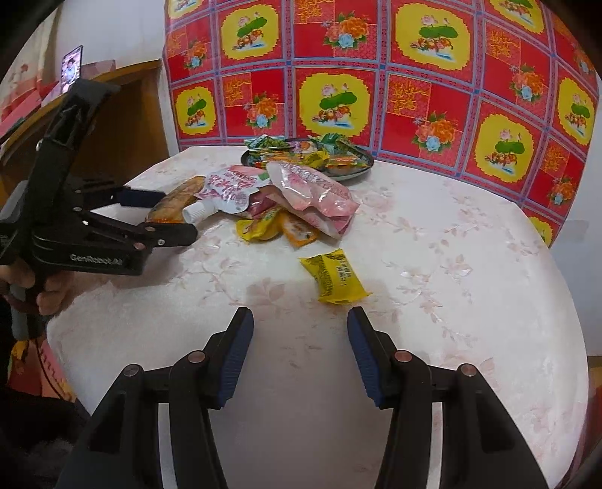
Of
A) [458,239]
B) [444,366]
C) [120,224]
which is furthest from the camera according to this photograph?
[458,239]

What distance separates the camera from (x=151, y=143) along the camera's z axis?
0.427 metres

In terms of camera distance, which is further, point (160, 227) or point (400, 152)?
point (400, 152)

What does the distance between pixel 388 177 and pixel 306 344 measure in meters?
0.247

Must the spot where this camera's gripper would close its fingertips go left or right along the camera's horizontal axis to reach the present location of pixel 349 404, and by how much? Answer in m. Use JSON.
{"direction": "right", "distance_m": 0.022}

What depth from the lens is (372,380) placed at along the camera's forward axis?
73 millimetres

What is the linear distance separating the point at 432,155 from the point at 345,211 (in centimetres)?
27.0

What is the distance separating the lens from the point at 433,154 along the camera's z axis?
29.8 centimetres

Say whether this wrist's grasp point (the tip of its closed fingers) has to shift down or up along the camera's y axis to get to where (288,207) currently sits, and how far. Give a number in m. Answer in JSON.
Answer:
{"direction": "up", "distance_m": 0.067}

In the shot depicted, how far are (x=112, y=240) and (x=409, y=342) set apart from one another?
184 mm

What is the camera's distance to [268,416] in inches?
3.42

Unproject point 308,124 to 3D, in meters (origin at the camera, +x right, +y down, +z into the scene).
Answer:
(0.012, -0.213, 0.345)

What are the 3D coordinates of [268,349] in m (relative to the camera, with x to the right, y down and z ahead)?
(-0.017, 0.051, 0.114)

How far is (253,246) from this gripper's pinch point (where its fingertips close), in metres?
0.073

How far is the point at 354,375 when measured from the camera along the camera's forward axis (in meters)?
0.102

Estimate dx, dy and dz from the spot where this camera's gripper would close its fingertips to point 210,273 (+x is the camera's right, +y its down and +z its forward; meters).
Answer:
(-0.066, -0.022, 0.025)

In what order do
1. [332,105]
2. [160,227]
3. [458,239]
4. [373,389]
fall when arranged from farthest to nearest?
[332,105]
[458,239]
[160,227]
[373,389]

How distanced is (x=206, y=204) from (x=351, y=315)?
0.142 m

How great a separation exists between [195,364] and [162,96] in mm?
579

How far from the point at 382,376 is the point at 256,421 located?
0.205 ft

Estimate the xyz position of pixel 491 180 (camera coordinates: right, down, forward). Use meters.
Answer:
(0.316, -0.119, 0.274)

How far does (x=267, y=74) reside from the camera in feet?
0.986

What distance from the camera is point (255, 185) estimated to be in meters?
0.189

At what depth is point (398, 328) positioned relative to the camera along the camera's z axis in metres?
0.122

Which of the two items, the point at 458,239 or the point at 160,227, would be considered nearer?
the point at 160,227

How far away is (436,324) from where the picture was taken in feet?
0.397
